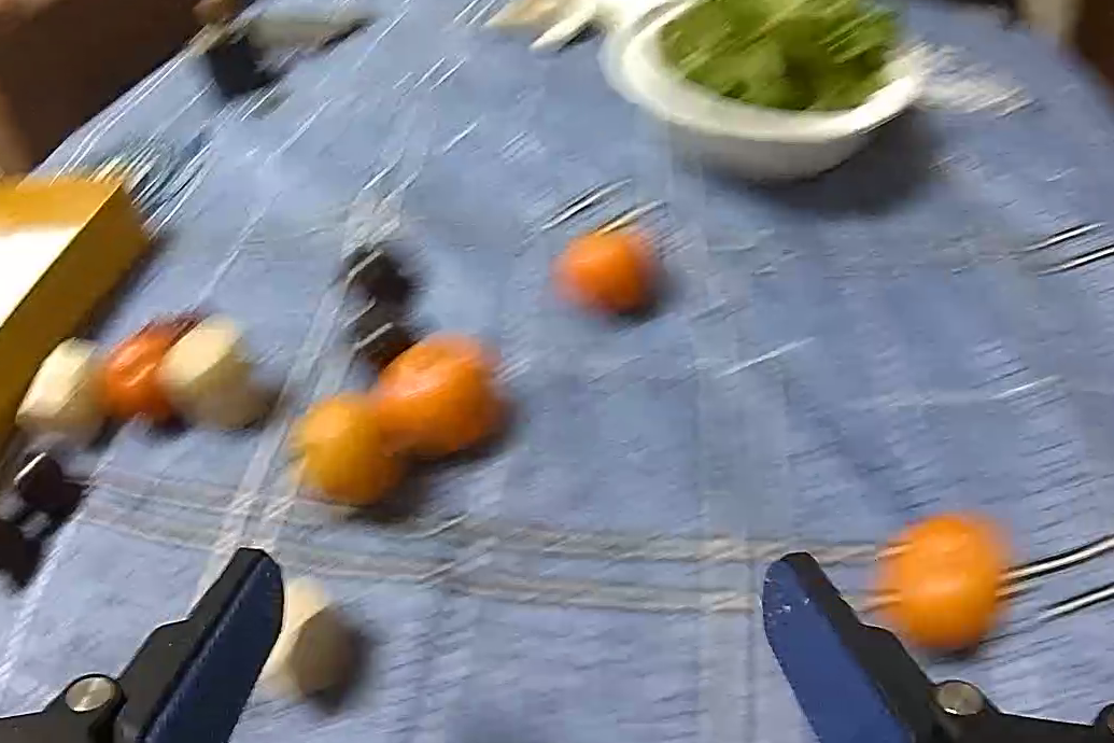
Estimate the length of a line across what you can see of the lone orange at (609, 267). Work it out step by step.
True span ~ 3.3 cm
Opposite edges: (607, 314), (612, 226)
Apparent span = sqrt((612 - 607)**2 + (314 - 226)**2) = 88 px
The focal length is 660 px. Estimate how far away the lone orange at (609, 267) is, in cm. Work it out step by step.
Depth = focal length * true span / apparent span = 660 * 3.3 / 88 = 24.8 cm
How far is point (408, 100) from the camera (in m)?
0.397
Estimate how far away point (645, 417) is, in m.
0.212
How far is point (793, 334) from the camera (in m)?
0.227
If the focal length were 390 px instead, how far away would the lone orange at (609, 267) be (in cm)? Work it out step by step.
Depth = focal length * true span / apparent span = 390 * 3.3 / 88 = 14.6 cm
